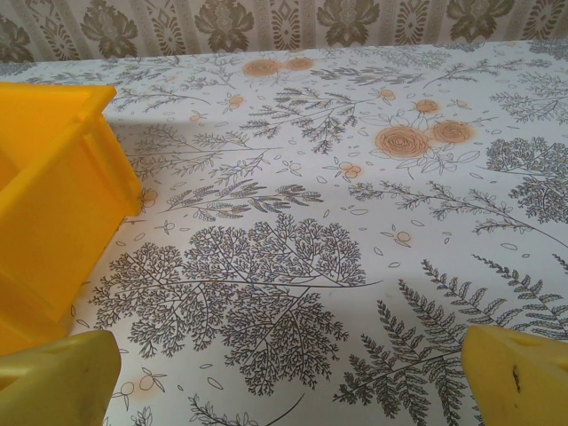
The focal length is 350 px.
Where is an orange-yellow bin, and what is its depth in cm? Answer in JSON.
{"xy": [69, 185], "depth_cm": 17.6}
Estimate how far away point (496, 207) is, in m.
0.219
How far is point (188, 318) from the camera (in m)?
0.184
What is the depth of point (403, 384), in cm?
15.5
